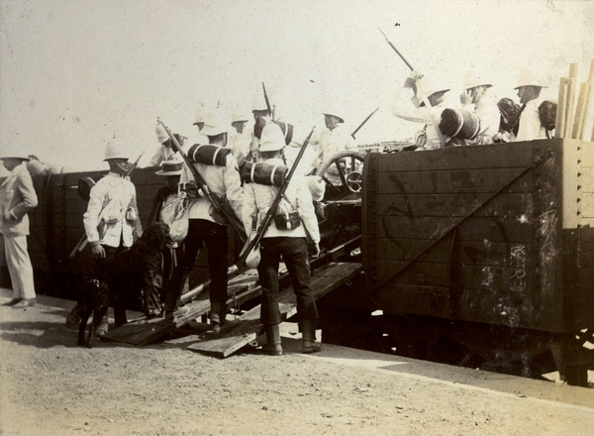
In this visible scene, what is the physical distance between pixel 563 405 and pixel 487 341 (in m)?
1.42

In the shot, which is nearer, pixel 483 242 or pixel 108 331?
pixel 483 242

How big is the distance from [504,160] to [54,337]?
5143 mm

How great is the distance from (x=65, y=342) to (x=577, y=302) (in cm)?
521

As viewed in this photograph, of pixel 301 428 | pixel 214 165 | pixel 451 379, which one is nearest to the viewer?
pixel 301 428

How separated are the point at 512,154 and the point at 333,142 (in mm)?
4730

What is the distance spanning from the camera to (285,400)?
18.8ft

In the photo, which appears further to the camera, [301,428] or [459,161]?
[459,161]

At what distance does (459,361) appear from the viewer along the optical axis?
24.9ft

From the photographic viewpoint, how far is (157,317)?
8.31m

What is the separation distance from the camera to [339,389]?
599 centimetres

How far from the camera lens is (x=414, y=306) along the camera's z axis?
7.43 metres

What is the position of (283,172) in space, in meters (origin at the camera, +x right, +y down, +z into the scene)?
(-0.14, -0.47, 7.33)

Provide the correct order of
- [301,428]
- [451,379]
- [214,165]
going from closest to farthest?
[301,428]
[451,379]
[214,165]

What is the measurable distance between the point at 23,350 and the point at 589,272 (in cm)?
552

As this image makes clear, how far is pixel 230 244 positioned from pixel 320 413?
474cm

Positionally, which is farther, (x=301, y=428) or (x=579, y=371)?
(x=579, y=371)

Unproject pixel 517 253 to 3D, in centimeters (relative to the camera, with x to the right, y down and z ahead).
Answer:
(206, 33, 657)

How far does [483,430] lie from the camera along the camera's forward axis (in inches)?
202

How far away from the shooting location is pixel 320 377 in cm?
638

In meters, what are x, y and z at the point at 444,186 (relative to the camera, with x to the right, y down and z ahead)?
(1.50, -0.32, 7.18)

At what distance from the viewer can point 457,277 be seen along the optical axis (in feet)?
23.1

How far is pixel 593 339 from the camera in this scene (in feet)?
22.9
